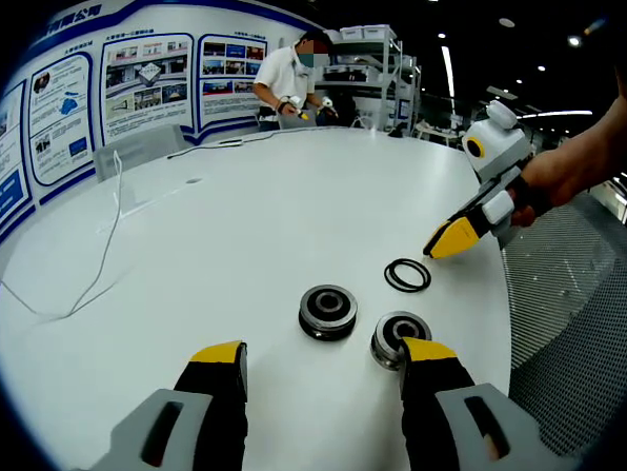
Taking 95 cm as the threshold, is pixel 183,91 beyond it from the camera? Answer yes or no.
yes
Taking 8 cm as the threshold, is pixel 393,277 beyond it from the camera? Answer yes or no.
yes
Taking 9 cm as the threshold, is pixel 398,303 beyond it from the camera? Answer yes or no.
yes
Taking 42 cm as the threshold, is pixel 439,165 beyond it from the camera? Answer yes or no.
yes
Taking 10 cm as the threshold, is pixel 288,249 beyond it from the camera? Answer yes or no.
yes
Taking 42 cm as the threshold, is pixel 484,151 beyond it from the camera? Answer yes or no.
no
